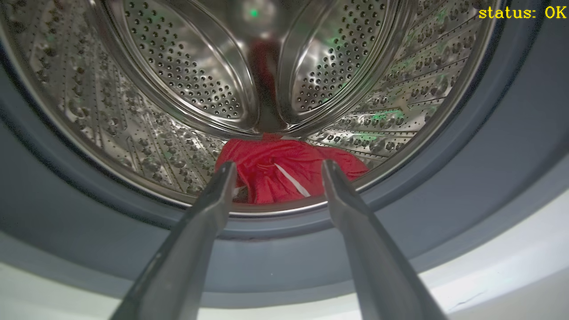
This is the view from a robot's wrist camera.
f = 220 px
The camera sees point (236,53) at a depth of 43 centimeters.
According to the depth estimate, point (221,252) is 20 centimeters from the camera.
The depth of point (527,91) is 12 centimeters.
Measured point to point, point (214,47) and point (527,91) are 44 centimeters apart.
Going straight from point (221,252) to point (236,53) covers 37 centimeters.
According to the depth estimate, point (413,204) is 19 centimeters from the camera.
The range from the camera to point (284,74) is 46 centimeters.
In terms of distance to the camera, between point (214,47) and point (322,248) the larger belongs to point (214,47).
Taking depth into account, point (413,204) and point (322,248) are 9 centimeters apart.
